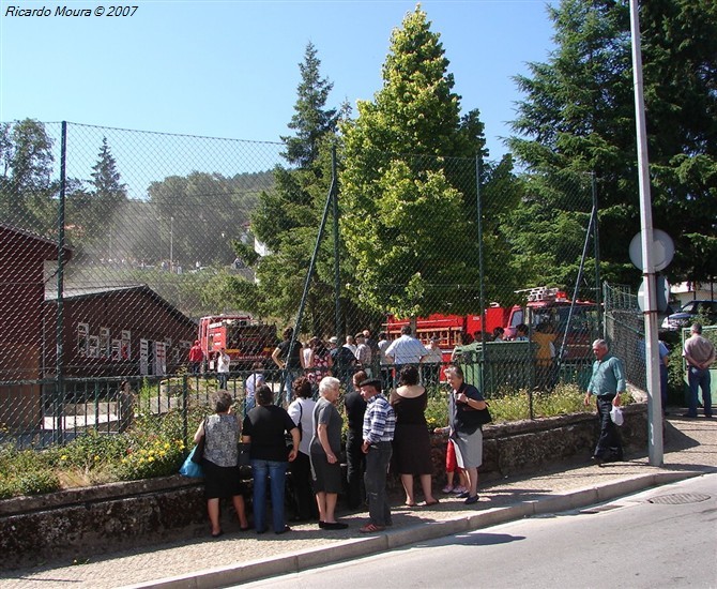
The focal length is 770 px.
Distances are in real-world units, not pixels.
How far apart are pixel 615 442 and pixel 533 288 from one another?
32.0 ft

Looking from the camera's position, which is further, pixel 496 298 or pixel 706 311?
pixel 706 311

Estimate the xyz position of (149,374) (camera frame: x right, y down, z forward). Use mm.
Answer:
(-2677, 1020, 9805)

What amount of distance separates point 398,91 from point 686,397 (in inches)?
448

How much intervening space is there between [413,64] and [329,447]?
54.8 feet

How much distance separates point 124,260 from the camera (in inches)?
361

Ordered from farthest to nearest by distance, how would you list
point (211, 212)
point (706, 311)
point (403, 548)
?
point (706, 311), point (211, 212), point (403, 548)

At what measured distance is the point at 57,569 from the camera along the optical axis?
7.42m

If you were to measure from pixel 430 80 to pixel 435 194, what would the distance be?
9904 millimetres

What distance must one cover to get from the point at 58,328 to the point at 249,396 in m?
2.37

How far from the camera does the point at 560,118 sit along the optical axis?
95.1ft

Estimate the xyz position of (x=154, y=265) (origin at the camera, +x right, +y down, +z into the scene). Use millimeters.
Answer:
(-2490, -359, 9359)

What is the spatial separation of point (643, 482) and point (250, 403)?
5.58 m

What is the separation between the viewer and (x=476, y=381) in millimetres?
11977

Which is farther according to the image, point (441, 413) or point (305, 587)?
point (441, 413)

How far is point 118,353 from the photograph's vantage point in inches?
406

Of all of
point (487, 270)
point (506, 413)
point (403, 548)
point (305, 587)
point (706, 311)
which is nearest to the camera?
point (305, 587)

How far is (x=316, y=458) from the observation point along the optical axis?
337 inches

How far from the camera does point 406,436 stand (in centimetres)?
938

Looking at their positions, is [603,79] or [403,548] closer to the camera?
[403,548]

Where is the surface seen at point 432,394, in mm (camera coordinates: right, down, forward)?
(1081, 1454, 11133)

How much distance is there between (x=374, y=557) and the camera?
7789mm

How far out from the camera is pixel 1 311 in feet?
28.2
